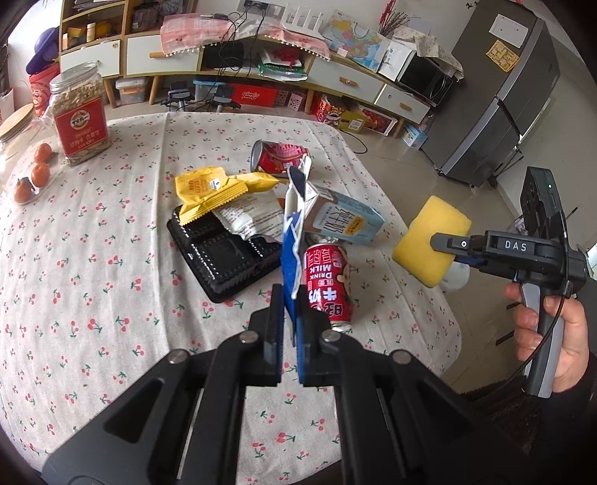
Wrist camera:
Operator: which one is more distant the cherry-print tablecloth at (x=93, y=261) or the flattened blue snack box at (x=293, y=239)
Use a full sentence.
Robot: Depth comparison of the cherry-print tablecloth at (x=93, y=261) and the flattened blue snack box at (x=293, y=239): the farther is the cherry-print tablecloth.
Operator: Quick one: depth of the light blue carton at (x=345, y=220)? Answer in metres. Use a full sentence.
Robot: By my estimate, the light blue carton at (x=345, y=220) is 0.265 m from the camera.
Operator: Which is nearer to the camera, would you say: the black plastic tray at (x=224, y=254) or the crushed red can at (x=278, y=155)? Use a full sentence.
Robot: Between the black plastic tray at (x=224, y=254) and the crushed red can at (x=278, y=155), the one closer to the camera is the black plastic tray.
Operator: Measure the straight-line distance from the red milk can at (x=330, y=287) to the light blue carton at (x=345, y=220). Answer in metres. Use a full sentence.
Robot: Measured in 3D, the distance from the red milk can at (x=330, y=287) to the light blue carton at (x=345, y=220) is 0.090 m.
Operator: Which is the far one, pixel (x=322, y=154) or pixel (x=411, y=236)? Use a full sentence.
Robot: Comparing pixel (x=411, y=236) and pixel (x=322, y=154), the more distant object is pixel (x=322, y=154).
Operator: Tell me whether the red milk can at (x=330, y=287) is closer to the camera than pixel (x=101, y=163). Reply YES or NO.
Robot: YES
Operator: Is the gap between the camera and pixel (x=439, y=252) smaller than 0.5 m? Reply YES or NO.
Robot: YES
